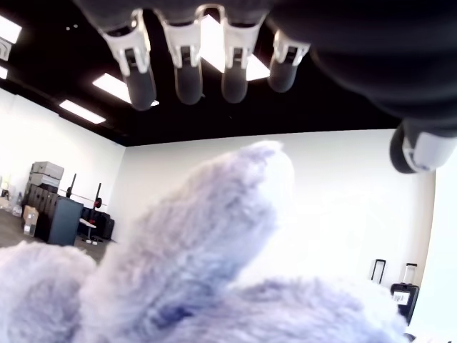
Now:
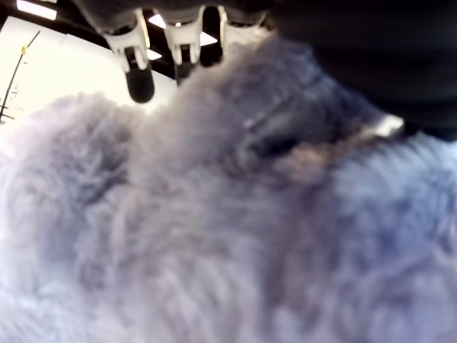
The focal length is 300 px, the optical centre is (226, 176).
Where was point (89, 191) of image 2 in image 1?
[61, 336]
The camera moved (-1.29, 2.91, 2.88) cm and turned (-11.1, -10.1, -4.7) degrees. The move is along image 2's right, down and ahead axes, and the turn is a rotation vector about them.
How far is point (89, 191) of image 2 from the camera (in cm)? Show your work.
In image 1: (61, 336)
Lens distortion: too large to triangulate
Estimated depth ≈ 5.8 cm
